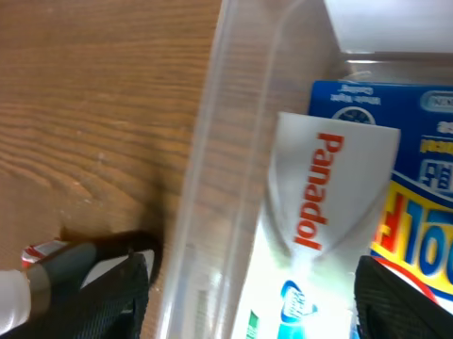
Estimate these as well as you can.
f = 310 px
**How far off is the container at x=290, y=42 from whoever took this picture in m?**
The depth is 0.129m.

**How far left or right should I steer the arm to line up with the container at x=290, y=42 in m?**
Maybe 0.016m to the right.

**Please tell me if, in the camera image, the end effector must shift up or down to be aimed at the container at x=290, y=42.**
Should be up.

